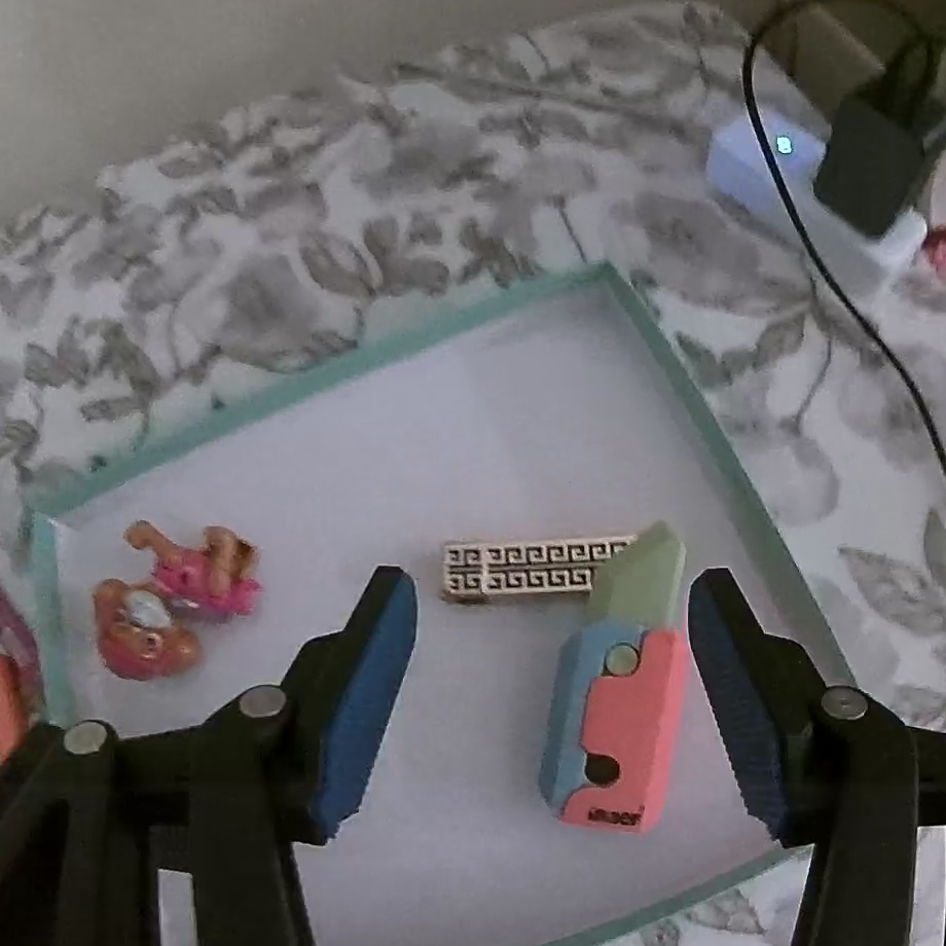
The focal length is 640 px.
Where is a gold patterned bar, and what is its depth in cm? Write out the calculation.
Position in the image: (536, 570)
Opposite edges: (442, 573), (598, 566)
Apparent size = √((598 − 442)² + (573 − 566)²) = 156 px
Actual size ≈ 5.4 cm
Distance = focal length × actual size ÷ apparent size = 640 × 5.4 ÷ 156 = 22.2 cm
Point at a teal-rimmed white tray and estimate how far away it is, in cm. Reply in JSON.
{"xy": [692, 404], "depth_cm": 23.3}
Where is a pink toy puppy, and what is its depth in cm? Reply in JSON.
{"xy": [171, 606], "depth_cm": 20.5}
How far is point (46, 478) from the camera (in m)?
0.254
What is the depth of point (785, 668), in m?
0.075
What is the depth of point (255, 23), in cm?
37.1
